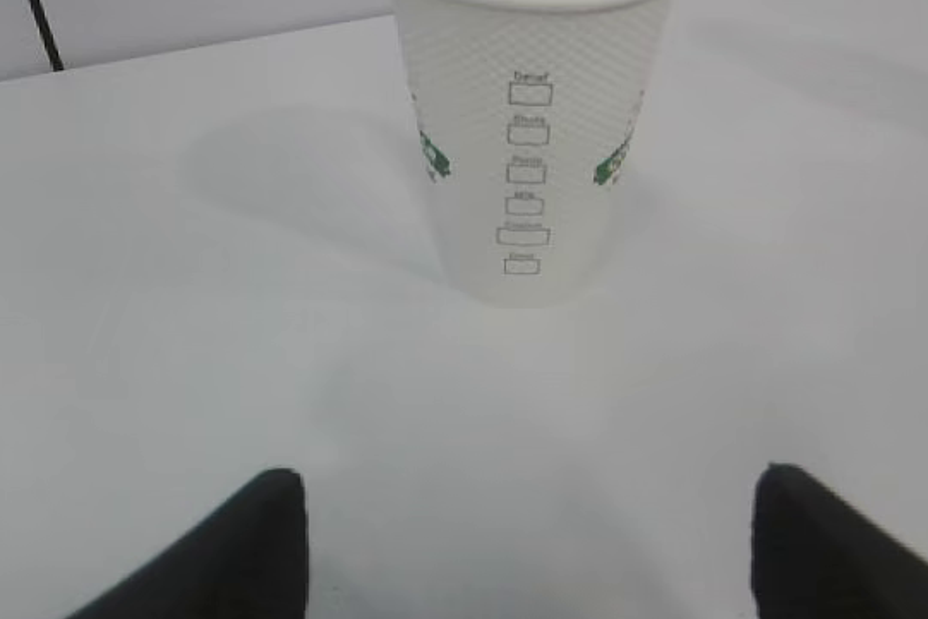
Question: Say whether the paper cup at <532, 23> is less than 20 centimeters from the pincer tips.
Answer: yes

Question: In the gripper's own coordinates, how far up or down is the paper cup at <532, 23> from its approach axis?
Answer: up 6.7 centimeters

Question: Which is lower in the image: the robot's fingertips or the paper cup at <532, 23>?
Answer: the robot's fingertips

